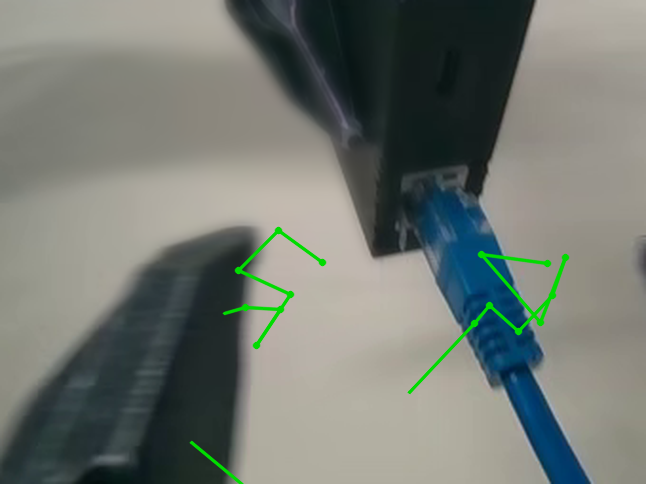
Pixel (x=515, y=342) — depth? Looks like 11 cm.
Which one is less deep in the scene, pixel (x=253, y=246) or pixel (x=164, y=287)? Pixel (x=164, y=287) is the nearer one.
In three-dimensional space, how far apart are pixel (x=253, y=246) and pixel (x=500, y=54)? ~4 cm
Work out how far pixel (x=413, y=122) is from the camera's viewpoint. Around 11 cm.
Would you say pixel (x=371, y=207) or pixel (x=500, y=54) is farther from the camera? Pixel (x=371, y=207) is deeper.
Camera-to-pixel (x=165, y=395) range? Maybe 7 cm.
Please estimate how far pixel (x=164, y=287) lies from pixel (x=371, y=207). Approximately 5 cm.
